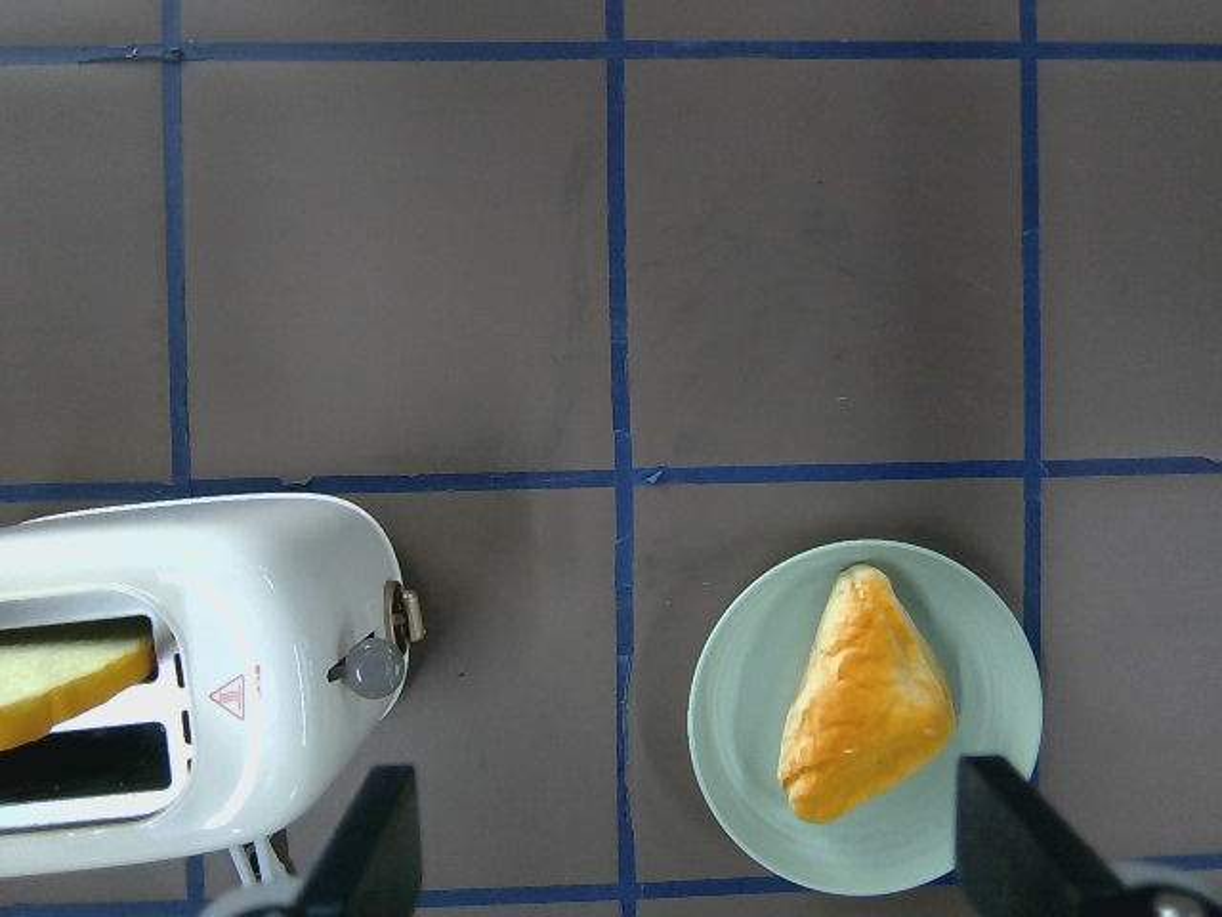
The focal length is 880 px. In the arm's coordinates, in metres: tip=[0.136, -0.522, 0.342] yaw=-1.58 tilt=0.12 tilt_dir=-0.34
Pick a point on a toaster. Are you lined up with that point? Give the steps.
Toaster: at (256, 591)
Going straight down, the gripper lands at: (615, 574)
Error right in the picture ≈ -0.143 m
Error up in the picture ≈ 0.014 m
Picture right, in the arm's axes = (cos(yaw), sin(yaw)) = (cos(-1.58), sin(-1.58)) = (-0.009, -1.000)
Picture up, in the arm's axes = (-sin(yaw), cos(yaw)) = (1.000, -0.009)
Move = error right · picture right + error up · picture up = -0.143 · (-0.009, -1.000) + 0.014 · (1.000, -0.009) = (0.015, 0.143) m
Target = tip + move = (0.136, -0.522) + (0.015, 0.143) = (0.151, -0.379) m
Length of the move = √(0.015² + 0.143²) = 0.144 m
Lined up (within 0.02 m)? 0.144 ≥ 0.02, so no
